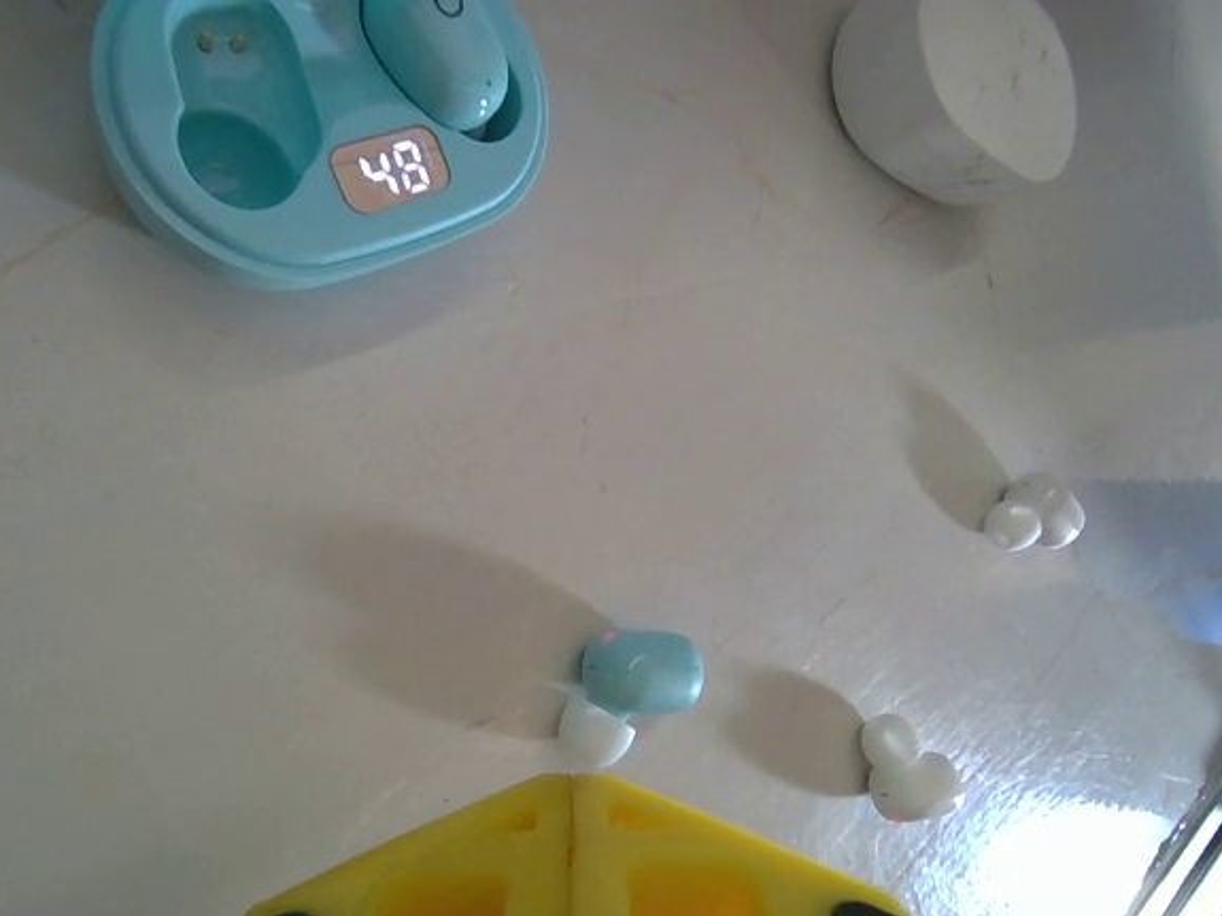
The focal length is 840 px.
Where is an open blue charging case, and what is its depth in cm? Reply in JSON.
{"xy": [313, 171], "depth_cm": 10.0}
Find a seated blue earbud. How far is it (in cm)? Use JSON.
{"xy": [434, 52], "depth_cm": 10.3}
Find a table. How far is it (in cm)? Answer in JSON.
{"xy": [154, 551], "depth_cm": 10.7}
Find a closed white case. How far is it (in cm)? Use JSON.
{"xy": [951, 90], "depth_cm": 15.9}
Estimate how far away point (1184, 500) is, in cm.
27.4
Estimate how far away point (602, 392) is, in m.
0.14
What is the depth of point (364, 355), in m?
0.12
